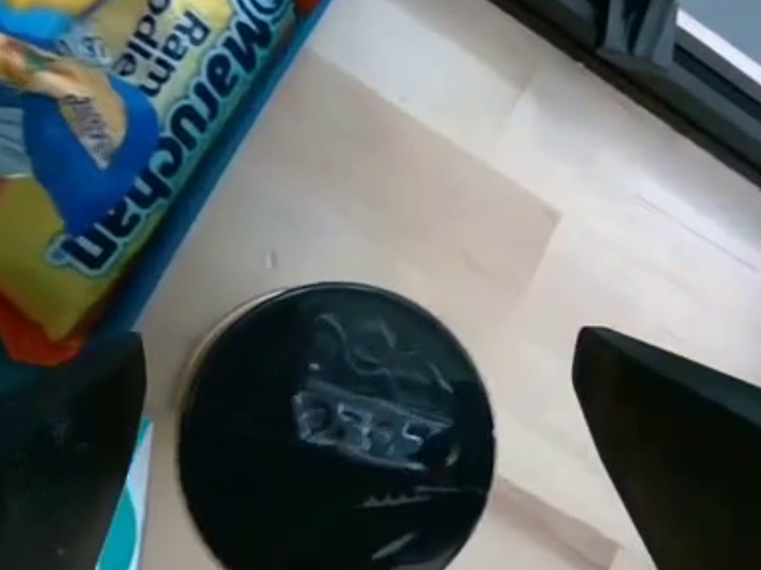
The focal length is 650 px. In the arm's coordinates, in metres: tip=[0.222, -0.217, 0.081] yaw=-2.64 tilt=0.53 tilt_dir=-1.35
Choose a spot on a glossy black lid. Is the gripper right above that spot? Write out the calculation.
Glossy black lid: pixel (338, 447)
Where the gripper would land: (377, 371)
Error right in the picture ~ -0.009 m
Error up in the picture ~ -0.011 m
Picture right, in the arm's axes = (cos(yaw), sin(yaw)) = (cos(-2.64), sin(-2.64)) = (-0.877, -0.481)
Picture up, in the arm's axes = (-sin(yaw), cos(yaw)) = (0.481, -0.877)
Move = error right * picture right + error up * picture up = -0.009 * (-0.877, -0.481) + (-0.011) * (0.481, -0.877) = (0.003, 0.014) m
New position = tip + move = (0.222, -0.217) + (0.003, 0.014) = (0.225, -0.203) m
Length of the move = sqrt(0.003**2 + 0.014**2) = 0.014 m
Lined up (within 0.02 m)? 0.014 < 0.02, so yes
